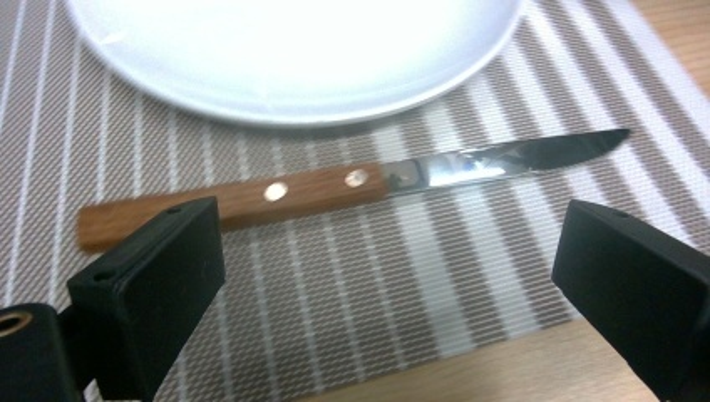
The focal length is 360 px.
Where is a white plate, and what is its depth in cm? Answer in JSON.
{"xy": [293, 51], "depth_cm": 15.7}
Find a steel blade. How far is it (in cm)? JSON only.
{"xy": [509, 159], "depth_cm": 13.8}
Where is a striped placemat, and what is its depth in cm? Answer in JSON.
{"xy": [402, 277], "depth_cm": 12.0}
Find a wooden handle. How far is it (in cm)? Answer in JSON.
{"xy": [253, 196], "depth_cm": 11.8}
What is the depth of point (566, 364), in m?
0.111
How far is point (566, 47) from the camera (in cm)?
16.8
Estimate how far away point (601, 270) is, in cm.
7.6
